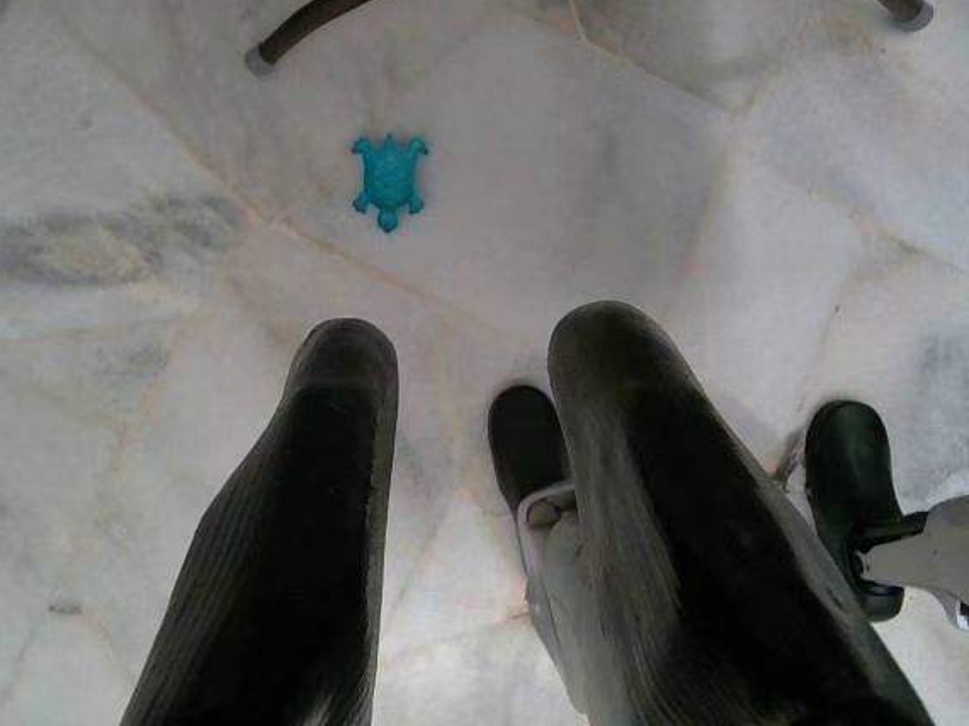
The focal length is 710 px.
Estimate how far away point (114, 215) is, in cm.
68.3
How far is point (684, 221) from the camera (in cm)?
65.7
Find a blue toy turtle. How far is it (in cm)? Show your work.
Position in the image: (388, 177)
Opposite edges: (390, 135), (390, 232)
Span in pixels = 232 - 135 = 97 px
True span ≈ 9.1 cm
Distance from the camera = focal length * true span / span in pixels = 710 * 9.1 / 97 = 66.6 cm
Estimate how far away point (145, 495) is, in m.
0.672
